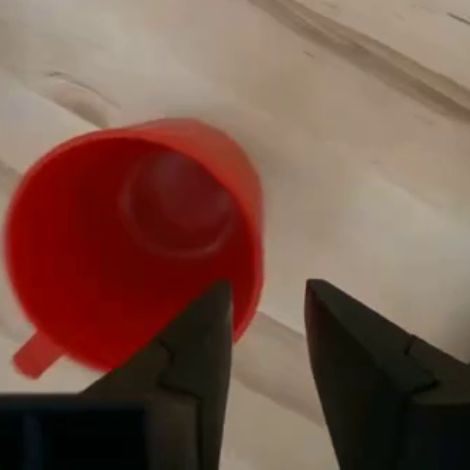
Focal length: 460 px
the red mug @ x=138, y=245 observed depth:
0.235 m
the red mug @ x=138, y=245 left/right from fingers:
left: 0.059 m
